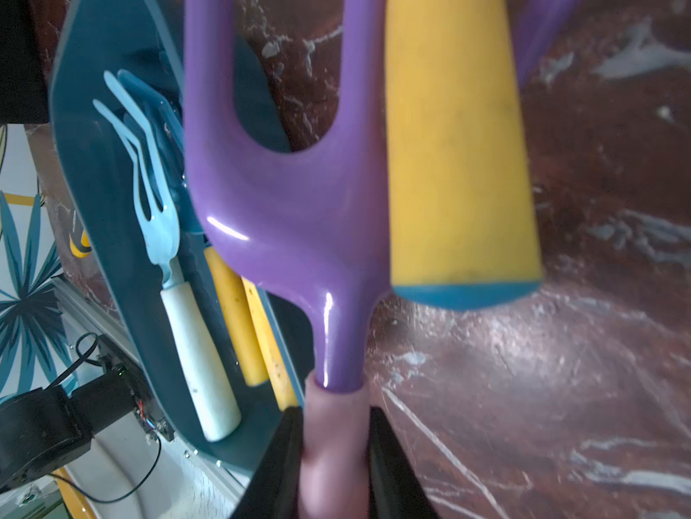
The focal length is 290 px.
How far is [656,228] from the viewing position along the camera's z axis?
104mm

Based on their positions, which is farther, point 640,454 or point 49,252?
point 49,252

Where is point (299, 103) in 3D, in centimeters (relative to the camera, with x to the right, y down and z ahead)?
(-2.6, -8.1, 16.0)

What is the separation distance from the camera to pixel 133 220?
0.216 metres

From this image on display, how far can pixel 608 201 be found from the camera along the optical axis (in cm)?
10.8

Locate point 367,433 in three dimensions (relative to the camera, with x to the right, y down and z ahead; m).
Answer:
(0.005, 0.042, 0.077)

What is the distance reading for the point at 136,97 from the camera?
160 mm

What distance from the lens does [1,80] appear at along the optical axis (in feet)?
0.953

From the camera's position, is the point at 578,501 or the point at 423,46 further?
the point at 578,501

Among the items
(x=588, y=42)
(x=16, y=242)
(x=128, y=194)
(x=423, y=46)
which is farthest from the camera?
(x=16, y=242)

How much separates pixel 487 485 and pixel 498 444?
0.029 metres

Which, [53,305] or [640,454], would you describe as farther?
[53,305]

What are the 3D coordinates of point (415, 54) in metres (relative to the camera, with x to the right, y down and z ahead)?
(0.014, -0.039, 0.059)

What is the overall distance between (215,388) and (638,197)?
9.03 inches

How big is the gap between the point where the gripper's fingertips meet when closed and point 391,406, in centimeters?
10.3

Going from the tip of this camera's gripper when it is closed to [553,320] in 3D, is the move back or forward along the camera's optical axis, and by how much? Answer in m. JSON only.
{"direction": "forward", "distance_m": 0.032}

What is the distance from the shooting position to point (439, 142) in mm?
58

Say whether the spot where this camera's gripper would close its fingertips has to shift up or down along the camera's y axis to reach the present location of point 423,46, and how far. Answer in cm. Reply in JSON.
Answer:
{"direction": "up", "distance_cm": 8.9}

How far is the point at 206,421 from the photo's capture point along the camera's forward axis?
0.191m

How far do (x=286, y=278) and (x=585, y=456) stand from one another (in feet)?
0.519

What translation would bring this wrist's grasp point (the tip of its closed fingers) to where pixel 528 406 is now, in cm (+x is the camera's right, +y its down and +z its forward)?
(9.0, 1.5, 4.7)

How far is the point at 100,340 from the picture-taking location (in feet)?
1.449

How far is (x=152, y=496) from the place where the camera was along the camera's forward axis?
54.3 cm

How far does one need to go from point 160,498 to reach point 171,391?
48.2cm

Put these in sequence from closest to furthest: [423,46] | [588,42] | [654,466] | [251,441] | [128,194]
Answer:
[423,46]
[588,42]
[654,466]
[251,441]
[128,194]

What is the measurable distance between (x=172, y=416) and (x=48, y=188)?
1.448ft

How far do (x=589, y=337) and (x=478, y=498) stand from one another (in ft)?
0.364
